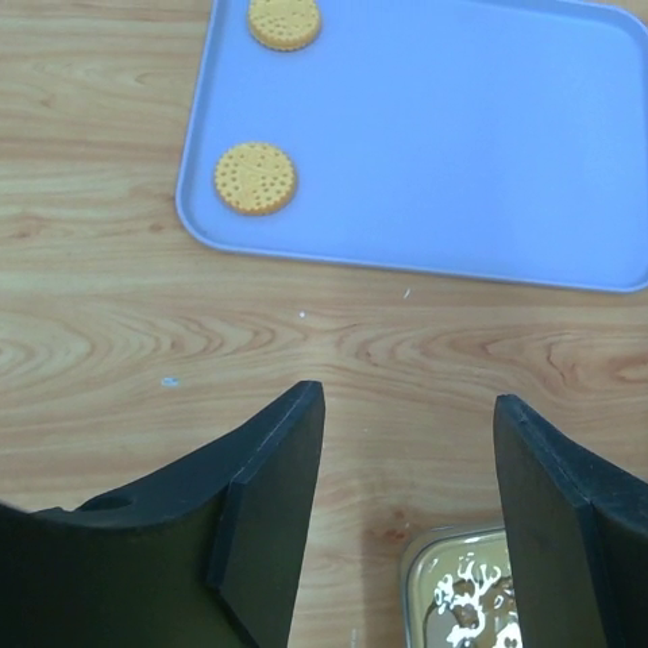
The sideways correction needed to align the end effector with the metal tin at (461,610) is 2.4 centimetres right.
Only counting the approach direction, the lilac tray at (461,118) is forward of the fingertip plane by 28.0 centimetres.
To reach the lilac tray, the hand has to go right.
